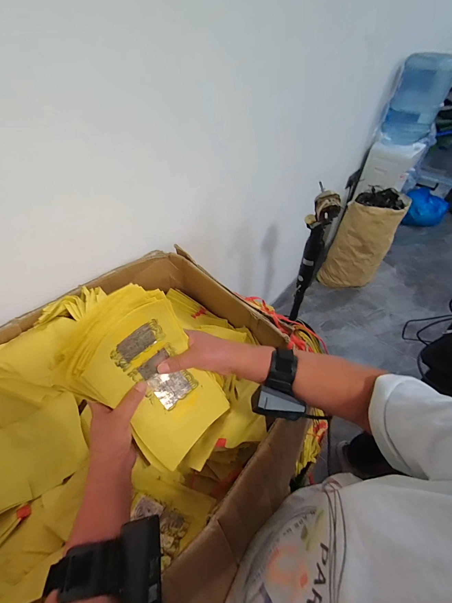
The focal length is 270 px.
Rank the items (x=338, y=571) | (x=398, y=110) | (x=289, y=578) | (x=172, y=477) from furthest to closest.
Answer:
(x=398, y=110) → (x=172, y=477) → (x=289, y=578) → (x=338, y=571)

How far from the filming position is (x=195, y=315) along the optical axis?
742 mm

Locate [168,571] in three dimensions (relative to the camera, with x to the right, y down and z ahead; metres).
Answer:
(-0.062, 0.293, 0.292)

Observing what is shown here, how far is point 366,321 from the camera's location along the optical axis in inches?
70.64

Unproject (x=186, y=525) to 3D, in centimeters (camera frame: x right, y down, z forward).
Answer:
(-5.6, 31.7, 38.1)

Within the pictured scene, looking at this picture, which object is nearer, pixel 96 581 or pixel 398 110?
pixel 96 581

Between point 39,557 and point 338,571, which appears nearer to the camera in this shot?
point 338,571

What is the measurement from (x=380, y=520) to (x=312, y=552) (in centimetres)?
6.7

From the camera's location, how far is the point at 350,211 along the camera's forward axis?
1532 mm

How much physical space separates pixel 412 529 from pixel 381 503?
0.083 feet

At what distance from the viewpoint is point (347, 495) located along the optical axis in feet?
0.797

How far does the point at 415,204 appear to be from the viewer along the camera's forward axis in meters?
2.245

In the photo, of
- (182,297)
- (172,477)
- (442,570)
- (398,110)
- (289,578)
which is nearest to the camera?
(442,570)

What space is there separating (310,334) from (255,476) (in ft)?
1.462

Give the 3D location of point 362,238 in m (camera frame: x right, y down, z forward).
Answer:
(0.798, -0.368, 1.576)

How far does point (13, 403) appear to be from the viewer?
453 millimetres

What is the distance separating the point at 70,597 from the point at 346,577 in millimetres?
234

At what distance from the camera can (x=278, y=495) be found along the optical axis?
17.95 inches

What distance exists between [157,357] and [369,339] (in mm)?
1694

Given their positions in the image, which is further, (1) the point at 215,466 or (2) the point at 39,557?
(1) the point at 215,466

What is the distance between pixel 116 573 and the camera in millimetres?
251

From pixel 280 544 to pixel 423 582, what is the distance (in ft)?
0.538

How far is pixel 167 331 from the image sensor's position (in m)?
0.358
